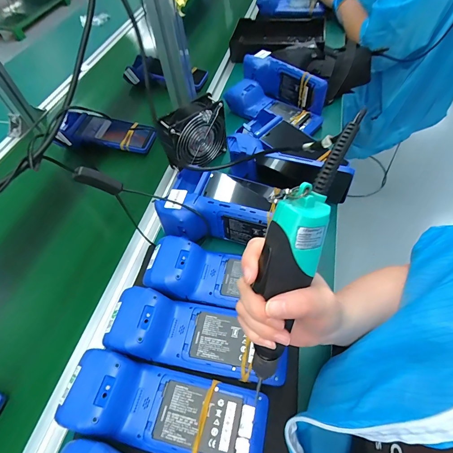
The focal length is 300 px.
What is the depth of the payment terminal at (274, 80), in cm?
68.3
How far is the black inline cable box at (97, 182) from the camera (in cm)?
38.4
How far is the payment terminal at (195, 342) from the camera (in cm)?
37.6
